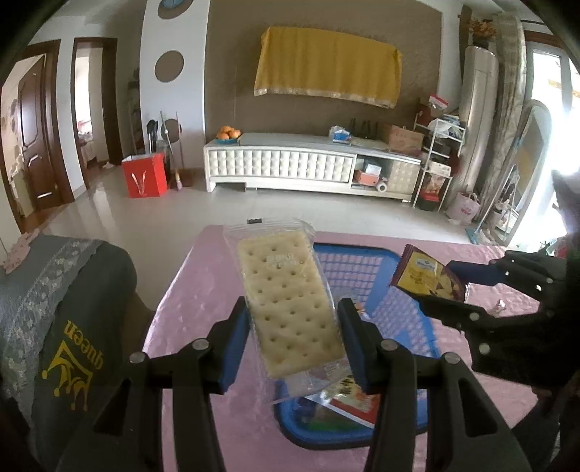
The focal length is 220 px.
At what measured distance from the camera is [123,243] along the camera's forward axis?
1.111 meters

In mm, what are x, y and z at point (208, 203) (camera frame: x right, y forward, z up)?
(-610, 1493, 285)

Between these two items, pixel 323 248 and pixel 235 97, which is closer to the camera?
pixel 323 248

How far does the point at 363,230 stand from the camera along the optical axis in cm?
135.5

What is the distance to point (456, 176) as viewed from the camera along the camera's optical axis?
4.793 ft

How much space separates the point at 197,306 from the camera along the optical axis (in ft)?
1.156

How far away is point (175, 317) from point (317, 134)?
5.723 feet

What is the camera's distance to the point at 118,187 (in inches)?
67.69

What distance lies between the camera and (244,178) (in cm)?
156.7

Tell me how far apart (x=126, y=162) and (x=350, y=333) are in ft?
6.293

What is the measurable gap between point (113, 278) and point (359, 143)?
1.610 metres

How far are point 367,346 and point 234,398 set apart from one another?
0.265 meters

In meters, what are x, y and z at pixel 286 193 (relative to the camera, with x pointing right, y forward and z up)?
(-0.049, 1.655, 0.378)

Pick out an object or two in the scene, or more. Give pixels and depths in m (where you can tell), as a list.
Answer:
- blue basket [386, 281]
- cracker pack [290, 301]: 0.102 m
- pink cloth [181, 291]: 0.375 m
- purple chip bag [428, 278]: 0.151 m

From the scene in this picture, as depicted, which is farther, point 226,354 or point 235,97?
point 235,97

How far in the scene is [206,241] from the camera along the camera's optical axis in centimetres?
49.2

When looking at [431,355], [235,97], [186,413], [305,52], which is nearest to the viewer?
[186,413]

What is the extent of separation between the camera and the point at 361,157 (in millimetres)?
1526
